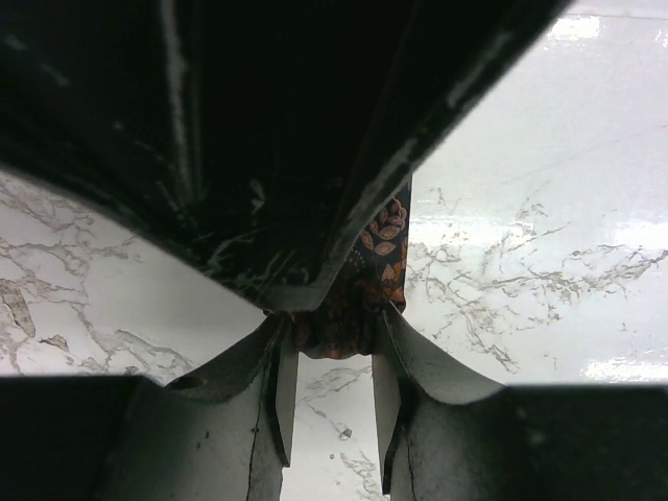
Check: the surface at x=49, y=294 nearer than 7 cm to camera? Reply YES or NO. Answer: NO.
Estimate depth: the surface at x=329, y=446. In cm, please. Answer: The surface at x=329, y=446 sits about 18.8 cm away.
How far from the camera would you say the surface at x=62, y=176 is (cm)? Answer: About 4.4 cm.
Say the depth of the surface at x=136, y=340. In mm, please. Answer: It's roughly 168 mm from the lens.
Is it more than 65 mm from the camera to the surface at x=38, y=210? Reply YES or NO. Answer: YES.
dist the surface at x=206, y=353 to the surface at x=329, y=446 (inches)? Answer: Looks like 2.8 in.
